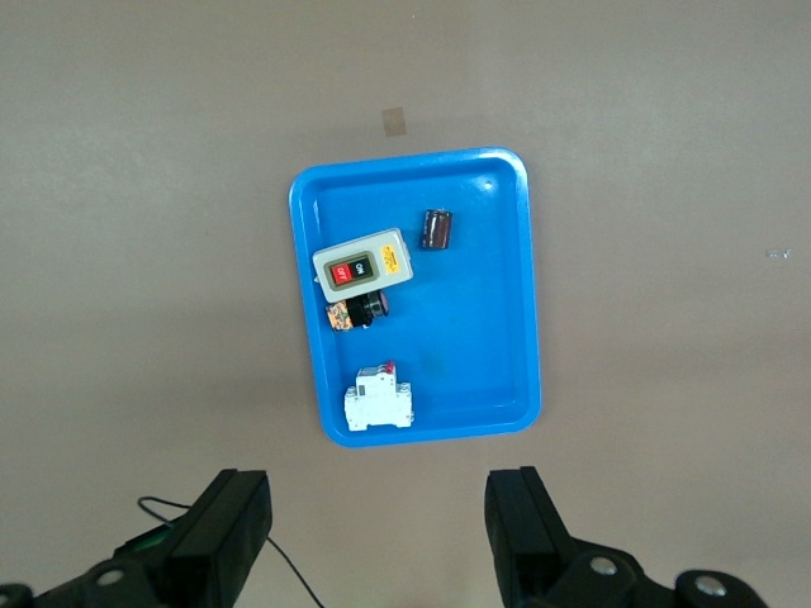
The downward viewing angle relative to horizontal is 80°.
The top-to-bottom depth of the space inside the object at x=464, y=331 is 3.3 cm.
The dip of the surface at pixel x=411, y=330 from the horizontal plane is 0°.
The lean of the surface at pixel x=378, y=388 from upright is 86°.
